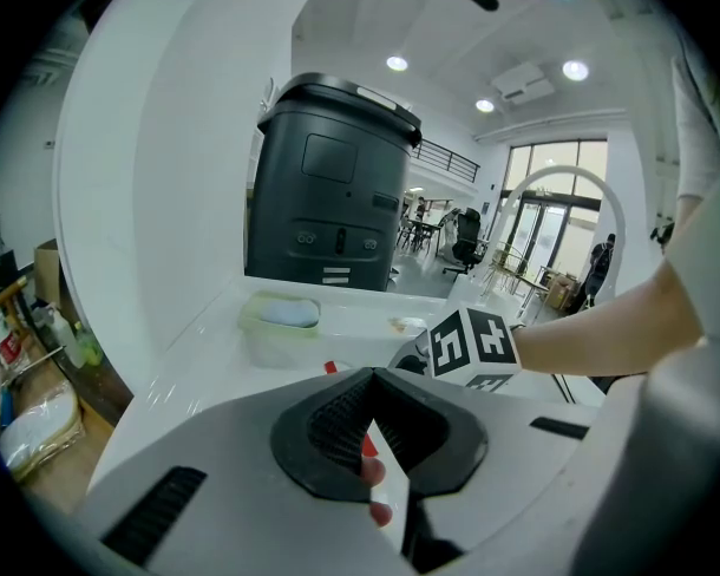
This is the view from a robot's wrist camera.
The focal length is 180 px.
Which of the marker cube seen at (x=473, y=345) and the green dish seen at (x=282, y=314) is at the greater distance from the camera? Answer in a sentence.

Comparing how far the marker cube seen at (x=473, y=345) and the green dish seen at (x=282, y=314) are from the camera, the farther is the green dish.

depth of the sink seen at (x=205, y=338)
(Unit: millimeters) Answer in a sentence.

The sink seen at (x=205, y=338) appears at a camera distance of 182 millimeters.

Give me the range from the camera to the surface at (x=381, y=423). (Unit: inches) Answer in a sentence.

The surface at (x=381, y=423) is at a depth of 3.7 inches.

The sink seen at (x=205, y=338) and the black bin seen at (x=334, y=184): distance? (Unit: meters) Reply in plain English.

Straight-line distance, the sink seen at (x=205, y=338) to the black bin seen at (x=334, y=184): 0.497 meters.

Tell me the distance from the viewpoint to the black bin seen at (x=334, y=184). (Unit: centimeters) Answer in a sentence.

The camera is separated from the black bin seen at (x=334, y=184) by 48.9 centimeters.

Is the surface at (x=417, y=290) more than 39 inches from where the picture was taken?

yes

